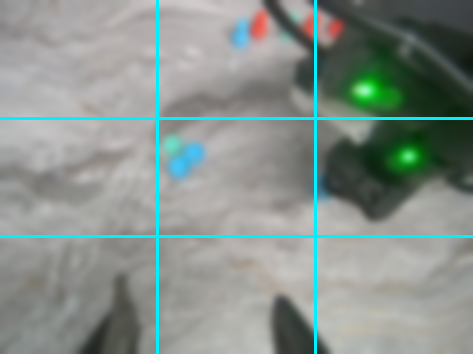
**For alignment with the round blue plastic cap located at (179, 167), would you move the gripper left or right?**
left

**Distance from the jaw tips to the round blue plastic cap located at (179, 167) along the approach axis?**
Roughly 25.9 cm.

